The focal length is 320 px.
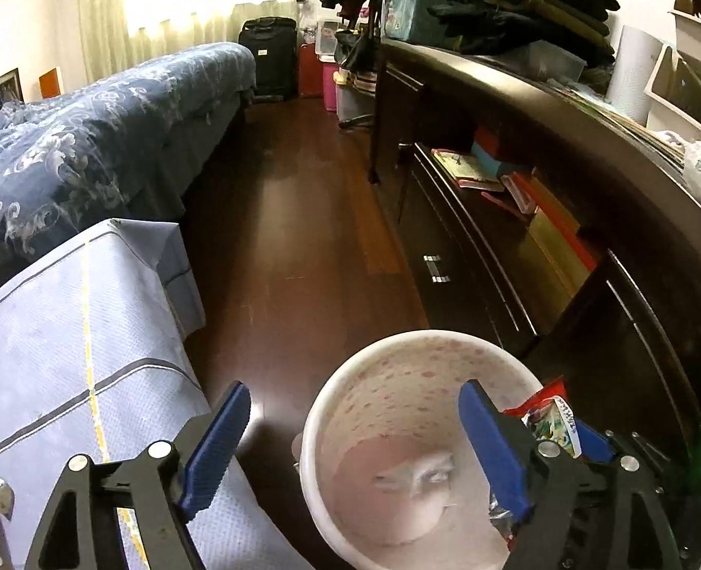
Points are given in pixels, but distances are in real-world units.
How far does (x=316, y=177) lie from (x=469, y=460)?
1262 mm

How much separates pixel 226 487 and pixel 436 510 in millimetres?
342

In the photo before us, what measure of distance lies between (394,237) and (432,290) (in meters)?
0.373

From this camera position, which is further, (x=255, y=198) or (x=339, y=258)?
(x=255, y=198)

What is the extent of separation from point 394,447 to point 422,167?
0.603 meters

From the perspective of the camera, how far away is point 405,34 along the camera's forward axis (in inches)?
25.15

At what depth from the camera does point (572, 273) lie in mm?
410

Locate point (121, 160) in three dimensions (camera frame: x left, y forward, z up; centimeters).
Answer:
(41.6, 43.3, 23.3)

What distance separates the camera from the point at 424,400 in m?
0.351

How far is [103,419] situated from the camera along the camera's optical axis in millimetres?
120

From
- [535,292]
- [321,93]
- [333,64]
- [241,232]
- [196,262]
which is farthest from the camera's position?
[321,93]

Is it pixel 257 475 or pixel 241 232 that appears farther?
pixel 241 232

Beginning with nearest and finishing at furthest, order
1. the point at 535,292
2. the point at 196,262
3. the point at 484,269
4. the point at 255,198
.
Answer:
1. the point at 535,292
2. the point at 484,269
3. the point at 196,262
4. the point at 255,198

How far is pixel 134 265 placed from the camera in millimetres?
227

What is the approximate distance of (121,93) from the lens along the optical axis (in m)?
0.424

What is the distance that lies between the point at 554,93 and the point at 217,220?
43.43 inches

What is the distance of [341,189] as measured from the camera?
1.273m

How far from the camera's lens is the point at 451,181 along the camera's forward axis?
614 mm

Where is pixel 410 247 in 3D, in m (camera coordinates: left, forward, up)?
(-0.168, 0.873, 0.106)

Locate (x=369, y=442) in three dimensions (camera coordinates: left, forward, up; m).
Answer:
(-0.027, 0.408, -0.223)

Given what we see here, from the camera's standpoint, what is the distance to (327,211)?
1.157m

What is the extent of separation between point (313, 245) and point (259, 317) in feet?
1.052

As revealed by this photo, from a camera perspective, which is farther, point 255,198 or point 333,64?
point 333,64
